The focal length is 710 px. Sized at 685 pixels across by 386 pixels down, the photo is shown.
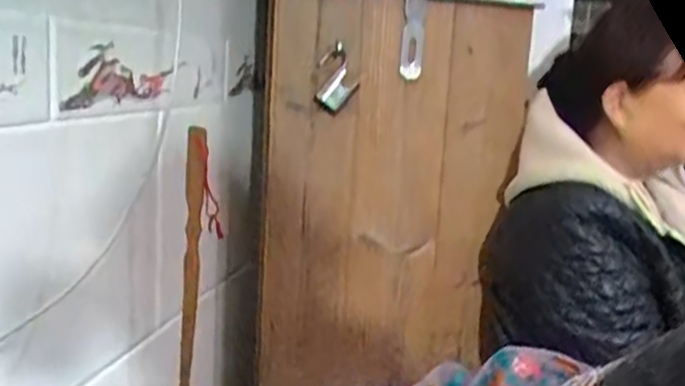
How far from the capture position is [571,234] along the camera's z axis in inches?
36.88

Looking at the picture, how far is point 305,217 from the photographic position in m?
1.105

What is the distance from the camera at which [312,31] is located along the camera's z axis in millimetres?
1012

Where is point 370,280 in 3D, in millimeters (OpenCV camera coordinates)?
(45, 138, 1130)

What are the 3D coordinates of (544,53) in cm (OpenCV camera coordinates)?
(31.3, -21.7, 110.8)

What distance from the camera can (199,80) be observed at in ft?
3.257

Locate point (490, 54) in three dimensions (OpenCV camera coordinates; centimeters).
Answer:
(22.3, -20.9, 107.6)

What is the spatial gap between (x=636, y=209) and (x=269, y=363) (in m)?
0.596

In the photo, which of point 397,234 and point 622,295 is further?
point 397,234

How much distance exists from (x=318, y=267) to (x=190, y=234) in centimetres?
32.4

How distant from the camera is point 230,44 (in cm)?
109.5

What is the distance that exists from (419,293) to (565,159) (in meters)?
0.312

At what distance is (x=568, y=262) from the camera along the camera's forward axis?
0.933 metres

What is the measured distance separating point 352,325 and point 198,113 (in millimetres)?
415

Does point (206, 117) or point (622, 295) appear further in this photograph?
point (206, 117)

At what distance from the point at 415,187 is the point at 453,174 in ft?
0.203

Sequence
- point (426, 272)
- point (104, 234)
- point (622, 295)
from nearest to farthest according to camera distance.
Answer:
point (622, 295) → point (104, 234) → point (426, 272)

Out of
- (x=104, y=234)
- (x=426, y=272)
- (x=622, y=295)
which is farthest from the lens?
(x=426, y=272)

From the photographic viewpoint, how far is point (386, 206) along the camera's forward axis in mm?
1098

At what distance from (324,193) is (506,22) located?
377 millimetres

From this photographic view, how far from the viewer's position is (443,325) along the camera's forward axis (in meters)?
1.164

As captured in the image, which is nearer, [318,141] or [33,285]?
[33,285]

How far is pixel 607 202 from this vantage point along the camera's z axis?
0.940 meters
